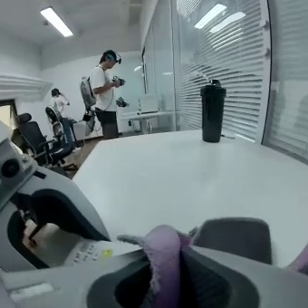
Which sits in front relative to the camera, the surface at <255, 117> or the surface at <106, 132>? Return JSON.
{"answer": "surface at <255, 117>"}
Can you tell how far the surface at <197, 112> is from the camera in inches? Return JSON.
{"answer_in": 38.0}
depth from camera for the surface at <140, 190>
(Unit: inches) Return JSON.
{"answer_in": 9.3}
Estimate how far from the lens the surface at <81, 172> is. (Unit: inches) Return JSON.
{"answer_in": 13.4}
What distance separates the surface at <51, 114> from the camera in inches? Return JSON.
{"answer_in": 112.3}
